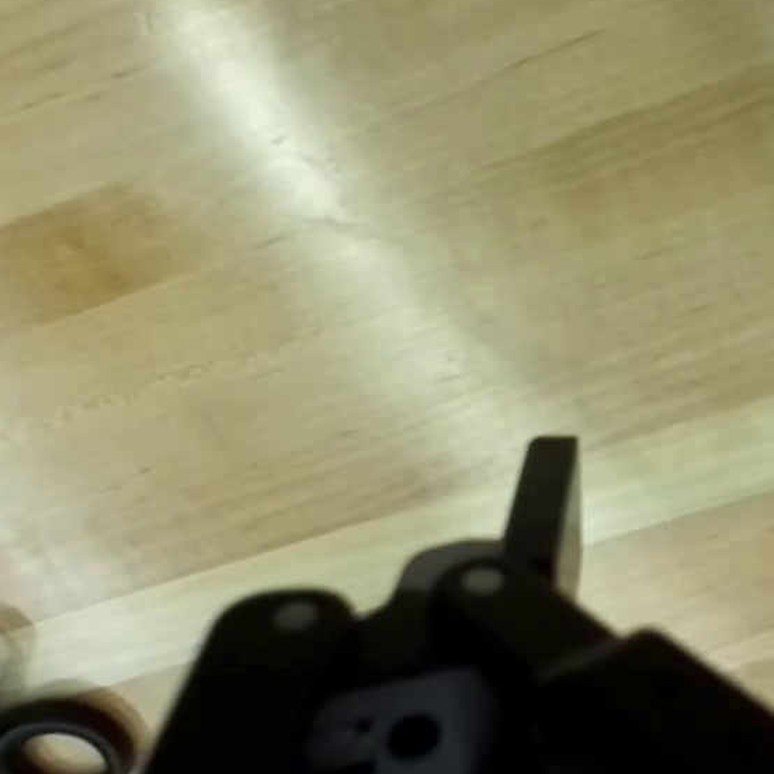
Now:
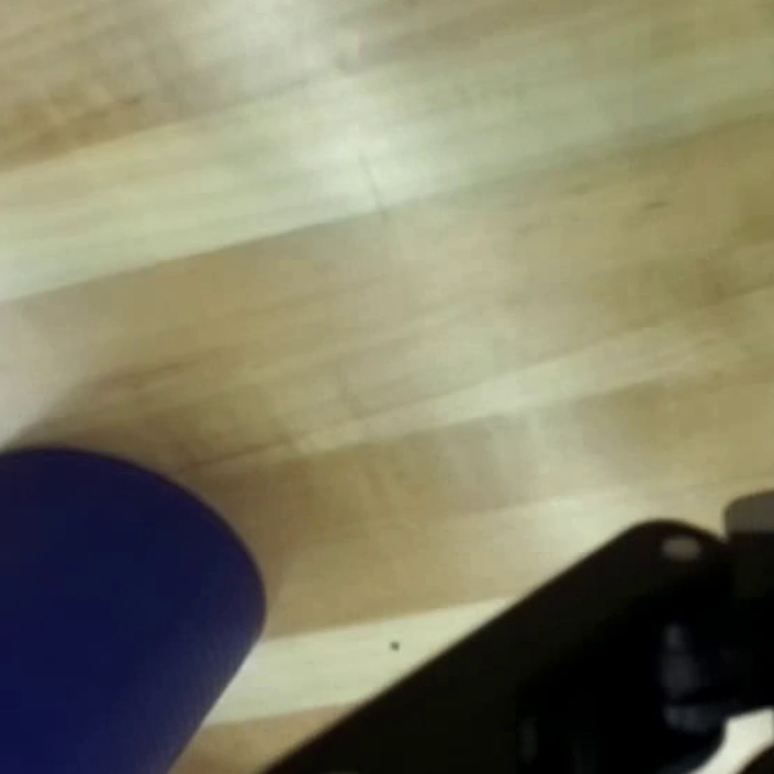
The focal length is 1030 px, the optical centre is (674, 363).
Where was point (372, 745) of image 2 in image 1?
on the gripper
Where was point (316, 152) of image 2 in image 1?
[619, 486]
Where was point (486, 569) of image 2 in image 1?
out of view
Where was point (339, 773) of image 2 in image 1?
on the gripper
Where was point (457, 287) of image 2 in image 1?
[719, 572]
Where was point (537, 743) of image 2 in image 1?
on the gripper
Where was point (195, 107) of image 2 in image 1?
hidden
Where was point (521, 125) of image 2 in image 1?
[771, 457]
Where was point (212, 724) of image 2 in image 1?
out of view
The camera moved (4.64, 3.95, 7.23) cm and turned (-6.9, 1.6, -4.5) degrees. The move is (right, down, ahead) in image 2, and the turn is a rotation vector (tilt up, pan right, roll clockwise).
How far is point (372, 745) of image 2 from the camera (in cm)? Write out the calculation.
Same point in image 1: it moves with the camera, so can't triangulate
Depth ~ 8.8 cm
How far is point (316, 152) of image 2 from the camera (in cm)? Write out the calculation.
Same point in image 1: (619, 486)
Lens distortion: small
Without the rotation = (619, 486) rotated by (6.9, -1.6, 4.5) degrees = (586, 356)
Parallax in x = 586 - 316 = 270 px
Pixels from centre = 586 - 674 = -88 px
Depth = (focal length * move right - pixels from centre * move ahead) / parallax = (1030 * 4.64 - (-88) * 7.23) / 270 = (4779.2 - (-636.24)) / 270 = 5415.44 / 270 = 20.1 cm
